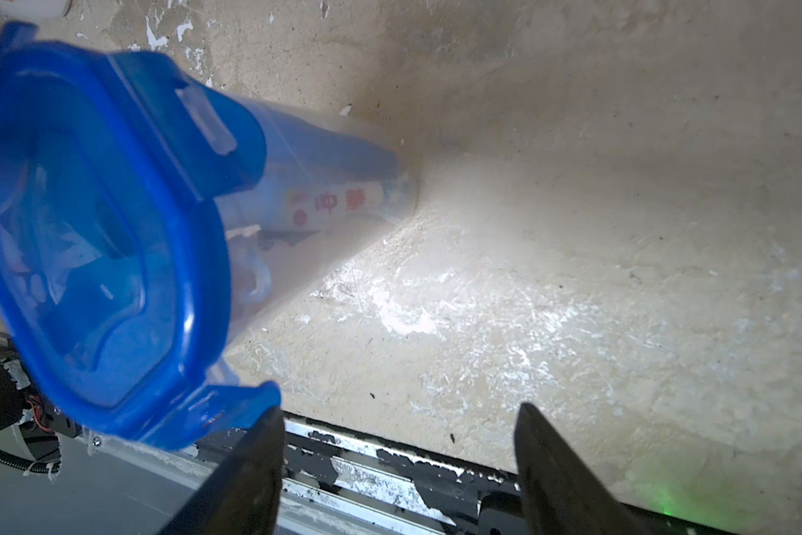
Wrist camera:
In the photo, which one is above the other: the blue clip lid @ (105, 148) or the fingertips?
the blue clip lid @ (105, 148)
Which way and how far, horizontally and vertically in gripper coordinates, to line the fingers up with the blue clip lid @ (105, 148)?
left by 0.059 m, up by 0.067 m
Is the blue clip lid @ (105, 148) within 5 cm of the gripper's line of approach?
no
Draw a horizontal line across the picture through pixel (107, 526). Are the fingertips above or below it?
above
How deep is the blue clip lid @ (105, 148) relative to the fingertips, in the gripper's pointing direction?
0.008 m
